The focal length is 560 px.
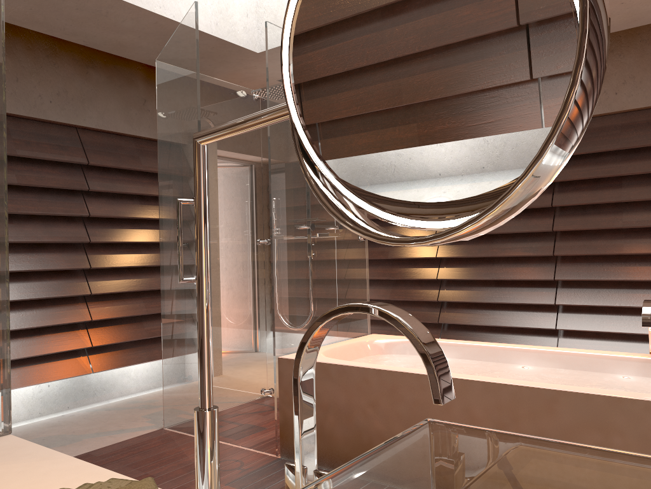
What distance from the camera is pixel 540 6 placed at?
25 centimetres

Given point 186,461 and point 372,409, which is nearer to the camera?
point 372,409

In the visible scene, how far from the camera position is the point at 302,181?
3.06 m

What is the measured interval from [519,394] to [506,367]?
758 mm

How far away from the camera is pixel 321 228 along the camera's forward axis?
3.18 m

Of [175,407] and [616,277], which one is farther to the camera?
[616,277]

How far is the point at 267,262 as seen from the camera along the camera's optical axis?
4.06m

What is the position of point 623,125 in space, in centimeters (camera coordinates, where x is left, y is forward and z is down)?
(-219, 414, -87)

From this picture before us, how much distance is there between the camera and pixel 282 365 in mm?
2810

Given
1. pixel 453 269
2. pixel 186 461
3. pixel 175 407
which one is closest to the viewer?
pixel 186 461

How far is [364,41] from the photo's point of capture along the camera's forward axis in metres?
0.30

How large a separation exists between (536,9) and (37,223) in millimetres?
4155

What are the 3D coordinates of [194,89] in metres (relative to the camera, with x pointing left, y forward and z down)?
(0.62, 2.65, -0.73)

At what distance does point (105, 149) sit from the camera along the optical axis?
429 cm

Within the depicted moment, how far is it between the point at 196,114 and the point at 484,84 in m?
2.51

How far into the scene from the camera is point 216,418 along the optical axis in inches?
17.5

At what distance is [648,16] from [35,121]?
4.20 meters

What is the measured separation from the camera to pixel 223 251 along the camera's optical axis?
12.4ft

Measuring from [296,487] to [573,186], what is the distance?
429 cm

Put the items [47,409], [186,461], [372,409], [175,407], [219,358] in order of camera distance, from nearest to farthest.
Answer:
1. [372,409]
2. [186,461]
3. [175,407]
4. [219,358]
5. [47,409]

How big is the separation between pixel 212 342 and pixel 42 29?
229 cm

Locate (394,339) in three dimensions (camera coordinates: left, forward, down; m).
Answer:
(-0.41, 3.32, 0.56)
